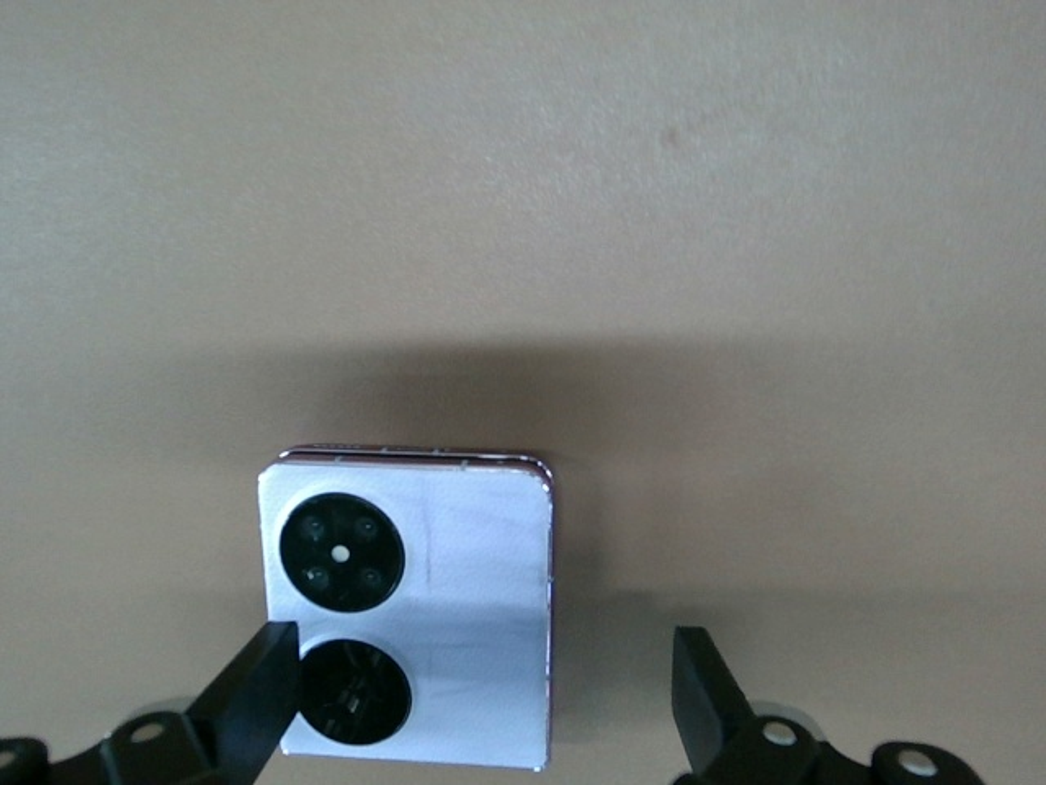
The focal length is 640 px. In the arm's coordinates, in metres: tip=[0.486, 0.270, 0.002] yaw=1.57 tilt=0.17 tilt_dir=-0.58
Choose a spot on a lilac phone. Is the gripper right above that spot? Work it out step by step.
Lilac phone: at (409, 614)
Going straight down, the gripper lands at: (488, 639)
Gap right in the image ≈ -0.016 m
Gap up in the image ≈ 0.014 m
Image right, in the arm's axes = (cos(yaw), sin(yaw)) = (cos(1.57), sin(1.57)) = (0.001, 1.000)
Image up, in the arm's axes = (-sin(yaw), cos(yaw)) = (-1.000, 0.001)
Move = gap right · image right + gap up · image up = -0.016 · (0.001, 1.000) + 0.014 · (-1.000, 0.001) = (-0.014, -0.016) m
Goal = tip + move = (0.486, 0.270) + (-0.014, -0.016) = (0.472, 0.254) m
Distance to move = √((-0.014)² + (-0.016)²) = 0.021 m
Lined up (within 0.02 m)? 0.021 ≥ 0.02, so no
